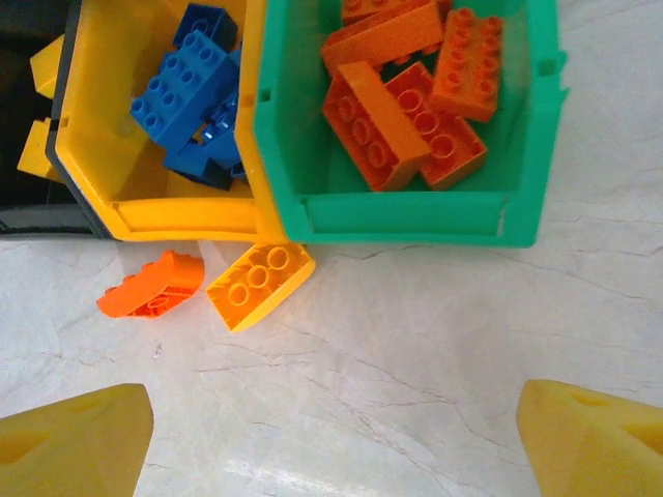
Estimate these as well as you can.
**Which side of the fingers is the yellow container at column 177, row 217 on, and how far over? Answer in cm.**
8.8 centimetres left

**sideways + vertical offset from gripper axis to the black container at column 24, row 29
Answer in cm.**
23.3 centimetres left; 8.7 centimetres up

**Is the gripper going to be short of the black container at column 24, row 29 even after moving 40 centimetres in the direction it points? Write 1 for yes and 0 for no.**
0

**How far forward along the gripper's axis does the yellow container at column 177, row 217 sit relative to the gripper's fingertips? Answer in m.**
Approximately 0.149 metres

